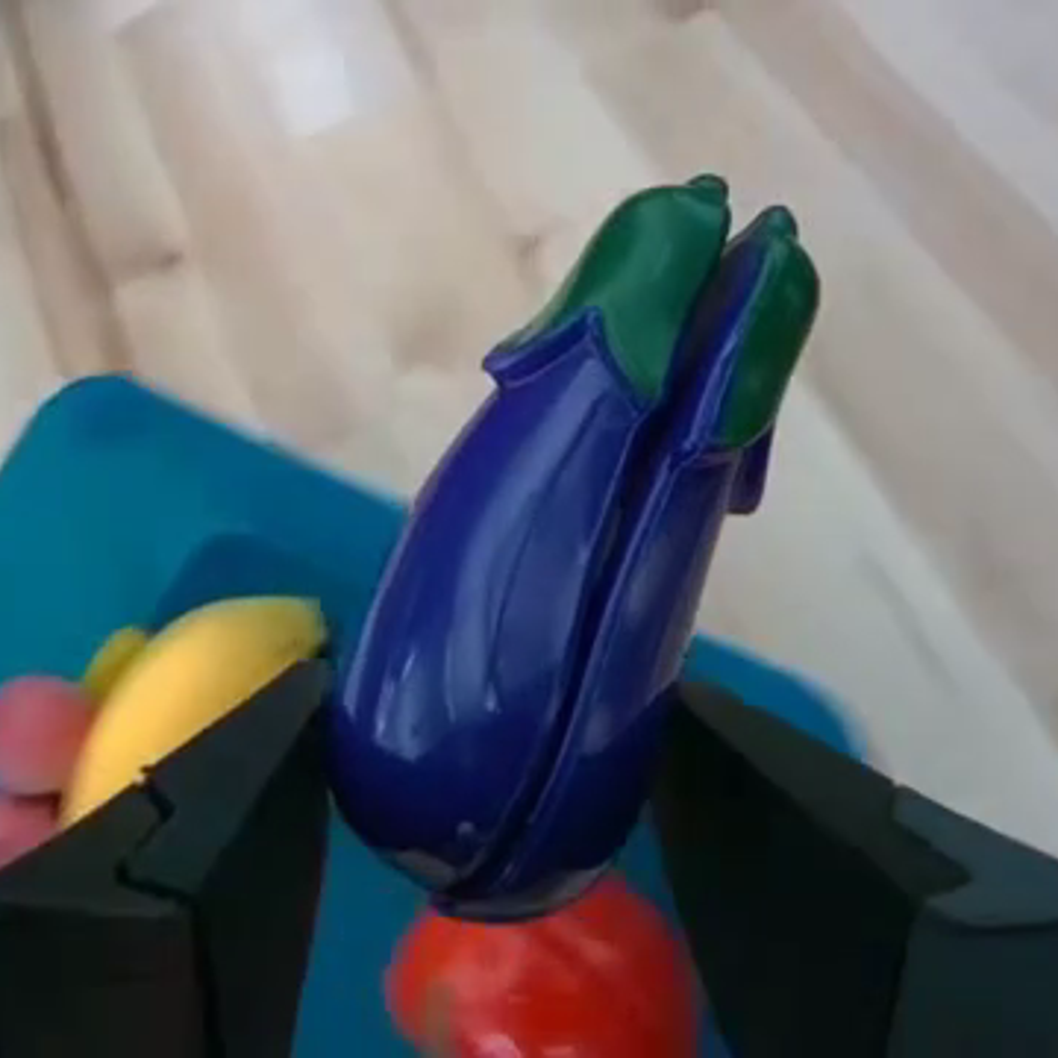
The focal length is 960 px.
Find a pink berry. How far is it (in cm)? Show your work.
Location: (24, 733)
Endpoints: (35, 677), (35, 794)
Span in the image = 794 - 677 = 117 px
True span ≈ 2.8 cm
Distance = focal length · true span / span in the image = 960 · 2.8 / 117 = 23.0 cm
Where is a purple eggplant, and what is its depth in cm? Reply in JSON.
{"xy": [553, 615], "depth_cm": 10.2}
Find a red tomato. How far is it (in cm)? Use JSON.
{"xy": [545, 985], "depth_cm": 17.5}
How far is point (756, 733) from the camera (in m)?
0.08
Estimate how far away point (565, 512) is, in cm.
10.4
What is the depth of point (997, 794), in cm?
21.0
